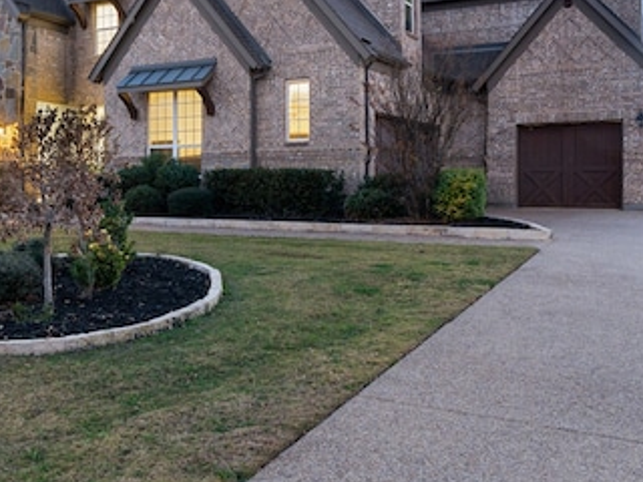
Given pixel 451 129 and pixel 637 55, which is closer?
pixel 451 129

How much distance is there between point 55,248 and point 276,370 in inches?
286

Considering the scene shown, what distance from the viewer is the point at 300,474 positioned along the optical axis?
3.39 m

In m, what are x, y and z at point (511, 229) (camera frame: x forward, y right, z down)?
(13.61, 3.70, -0.27)

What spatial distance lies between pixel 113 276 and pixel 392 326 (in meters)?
3.20

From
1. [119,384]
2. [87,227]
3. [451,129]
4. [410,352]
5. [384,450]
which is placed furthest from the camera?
[451,129]

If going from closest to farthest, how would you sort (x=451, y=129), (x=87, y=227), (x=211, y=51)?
1. (x=87, y=227)
2. (x=451, y=129)
3. (x=211, y=51)

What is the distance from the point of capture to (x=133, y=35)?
61.6 feet

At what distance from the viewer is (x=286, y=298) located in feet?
24.8

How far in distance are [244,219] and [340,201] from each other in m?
2.81

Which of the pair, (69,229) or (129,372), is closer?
(129,372)

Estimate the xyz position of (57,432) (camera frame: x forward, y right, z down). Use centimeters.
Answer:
(373, -159, 115)

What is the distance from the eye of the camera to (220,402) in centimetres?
431

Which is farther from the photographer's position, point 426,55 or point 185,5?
point 426,55

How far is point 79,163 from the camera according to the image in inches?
261

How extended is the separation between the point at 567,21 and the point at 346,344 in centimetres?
1793

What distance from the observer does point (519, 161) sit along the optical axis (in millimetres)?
21619

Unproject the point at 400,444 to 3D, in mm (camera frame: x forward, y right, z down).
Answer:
(3833, 417, 1137)

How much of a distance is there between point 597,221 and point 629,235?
2.82 meters

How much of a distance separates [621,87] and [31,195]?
60.8 ft

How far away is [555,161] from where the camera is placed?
21.3 metres

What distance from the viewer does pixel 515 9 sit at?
2314 cm

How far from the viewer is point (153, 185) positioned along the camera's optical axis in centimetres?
1722
